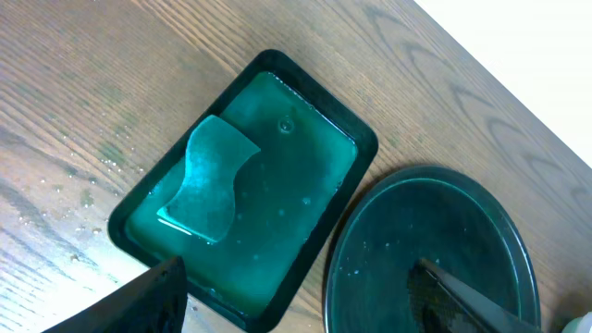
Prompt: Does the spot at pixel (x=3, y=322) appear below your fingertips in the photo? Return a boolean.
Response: true

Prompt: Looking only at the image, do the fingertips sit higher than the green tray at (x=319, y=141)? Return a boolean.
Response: false

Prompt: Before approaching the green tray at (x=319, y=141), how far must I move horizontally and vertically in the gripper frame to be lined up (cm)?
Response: right 2.8 cm; down 7.1 cm

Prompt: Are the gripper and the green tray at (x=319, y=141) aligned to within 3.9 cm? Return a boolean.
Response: false

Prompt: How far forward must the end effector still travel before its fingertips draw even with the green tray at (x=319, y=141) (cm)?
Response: 29.5 cm

